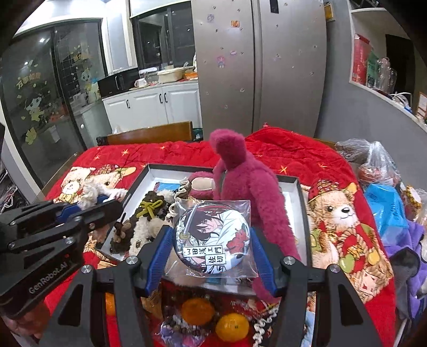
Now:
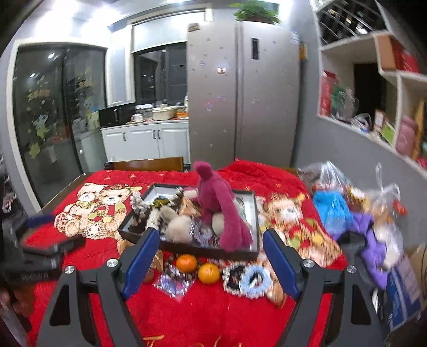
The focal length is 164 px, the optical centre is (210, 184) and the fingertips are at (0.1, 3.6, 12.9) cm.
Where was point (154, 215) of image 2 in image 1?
[140, 229]
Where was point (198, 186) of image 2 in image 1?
[216, 172]
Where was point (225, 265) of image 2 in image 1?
[257, 311]
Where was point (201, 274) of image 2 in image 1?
[221, 329]
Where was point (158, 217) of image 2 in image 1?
[147, 233]
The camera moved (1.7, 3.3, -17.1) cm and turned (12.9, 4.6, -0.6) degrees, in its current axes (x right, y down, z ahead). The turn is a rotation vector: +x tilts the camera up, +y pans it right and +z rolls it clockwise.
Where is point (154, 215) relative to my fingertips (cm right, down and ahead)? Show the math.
Same point in image 1: (140, 229)
Lens distortion: small
Without the rotation = (140, 229) rotated by (-12.9, -4.6, 0.6) degrees = (115, 274)
Shift in y = 274 − 215 = 59 px
Pixels from centre = 274 − 184 = 90 px
Depth = (focal length × move down − pixels from centre × move ahead) / shift = (164 × 3.3 − 90 × (-17.1)) / 59 = (541.2 − (-1539)) / 59 = 2080.2 / 59 = 35.3 cm
Right of the camera ≈ -12.7 cm
Down from the camera ≈ 7.1 cm
From the fingertips = (right, down, depth) − fingertips = (-12.7, 7.1, 35.3) − (0.1, 3.6, 12.9) = (-12.8, 3.5, 22.4) cm
Is that point where the fingertips would close? no
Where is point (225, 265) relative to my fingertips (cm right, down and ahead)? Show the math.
Same point in image 1: (257, 311)
Lens distortion: too large to triangulate
Estimated depth ≈ 29.4 cm
Right of the camera ≈ 3.0 cm
Down from the camera ≈ 16.1 cm
From the fingertips = (right, down, depth) − fingertips = (3.0, 16.1, 29.4) − (0.1, 3.6, 12.9) = (2.9, 12.5, 16.5) cm
Is that point where the fingertips would close? no
